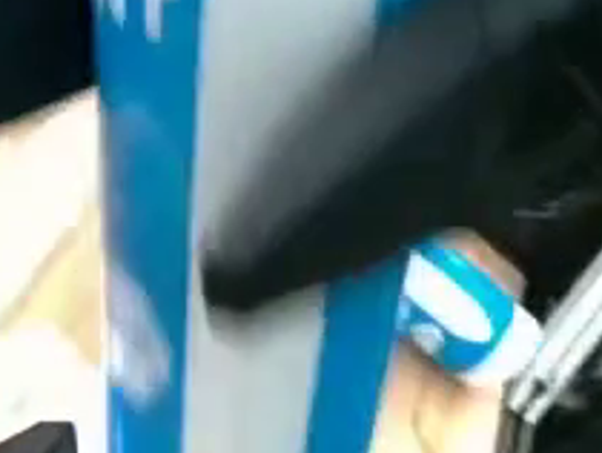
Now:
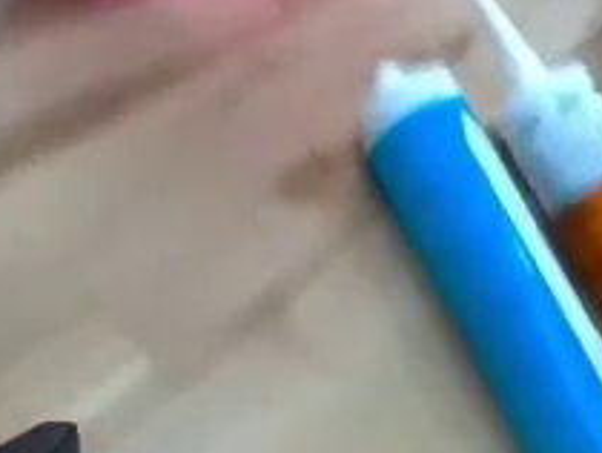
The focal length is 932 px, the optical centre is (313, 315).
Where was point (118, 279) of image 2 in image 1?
out of view
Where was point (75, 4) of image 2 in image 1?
out of view
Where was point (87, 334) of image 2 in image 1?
out of view
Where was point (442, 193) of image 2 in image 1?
out of view
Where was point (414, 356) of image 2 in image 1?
out of view
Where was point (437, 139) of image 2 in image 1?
out of view
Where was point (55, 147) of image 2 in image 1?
out of view
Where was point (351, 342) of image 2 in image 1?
out of view
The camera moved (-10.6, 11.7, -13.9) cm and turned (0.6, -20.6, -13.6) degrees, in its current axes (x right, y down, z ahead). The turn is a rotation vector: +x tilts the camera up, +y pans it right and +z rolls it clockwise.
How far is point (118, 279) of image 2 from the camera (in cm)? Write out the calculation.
In image 1: out of view, so can't triangulate
Depth ≈ 34.4 cm
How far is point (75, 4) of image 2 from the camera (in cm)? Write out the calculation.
In image 1: out of view, so can't triangulate
Depth ≈ 38.1 cm
